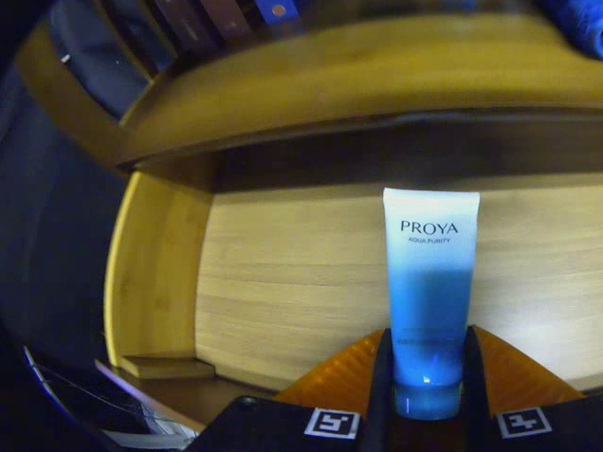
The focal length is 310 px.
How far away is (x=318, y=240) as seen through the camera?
0.880 ft

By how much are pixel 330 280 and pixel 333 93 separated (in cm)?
16.2

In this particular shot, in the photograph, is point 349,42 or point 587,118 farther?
point 349,42

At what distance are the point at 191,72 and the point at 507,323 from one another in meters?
0.383

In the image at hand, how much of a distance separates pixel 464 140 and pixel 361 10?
0.166m

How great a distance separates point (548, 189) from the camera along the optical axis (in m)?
0.188

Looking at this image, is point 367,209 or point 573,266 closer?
point 573,266

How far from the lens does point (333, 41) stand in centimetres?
19.0

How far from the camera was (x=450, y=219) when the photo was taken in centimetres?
10.4

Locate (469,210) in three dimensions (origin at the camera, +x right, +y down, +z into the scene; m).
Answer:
(0.061, -0.006, 0.101)

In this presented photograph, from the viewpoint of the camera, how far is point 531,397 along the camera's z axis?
0.200 ft

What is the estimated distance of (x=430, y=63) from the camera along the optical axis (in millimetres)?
140

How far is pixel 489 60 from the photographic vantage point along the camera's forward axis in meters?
0.123

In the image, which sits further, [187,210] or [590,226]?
[187,210]

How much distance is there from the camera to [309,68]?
0.597 feet

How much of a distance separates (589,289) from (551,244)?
5.3cm

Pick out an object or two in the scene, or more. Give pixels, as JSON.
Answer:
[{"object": "white-to-blue cosmetic tube", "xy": [429, 284]}]

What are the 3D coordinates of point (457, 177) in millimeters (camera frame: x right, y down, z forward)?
(126, -46, 229)
